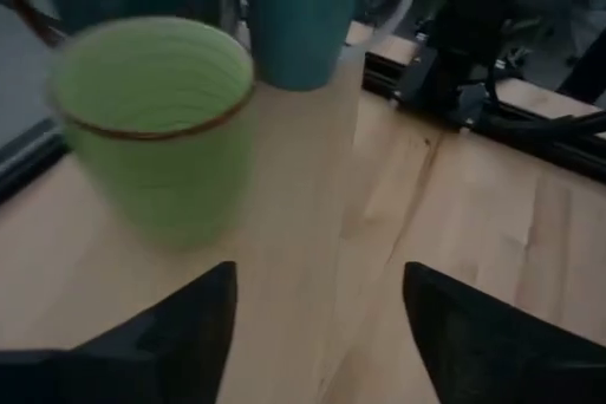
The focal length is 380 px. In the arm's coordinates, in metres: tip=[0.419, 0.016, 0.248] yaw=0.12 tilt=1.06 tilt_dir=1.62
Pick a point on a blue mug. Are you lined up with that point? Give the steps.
Blue mug: pixel (298, 27)
Where the gripper would land if lowered vertically: (286, 389)
Gap right in the picture ≈ -0.003 m
Gap up in the picture ≈ 0.236 m
Picture right, in the arm's axes = (cos(yaw), sin(yaw)) = (cos(0.12), sin(0.12)) = (0.993, 0.120)
Picture up, in the arm's axes = (-sin(yaw), cos(yaw)) = (-0.120, 0.993)
Move = gap right × picture right + gap up × picture up = -0.003 × (0.993, 0.120) + 0.236 × (-0.120, 0.993) = (-0.031, 0.234) m
New position = tip + move = (0.419, 0.016) + (-0.031, 0.234) = (0.388, 0.250) m
Length of the move = √((-0.031)² + 0.234²) = 0.236 m
Lined up (within 0.02 m)? 0.236 ≥ 0.02, so no
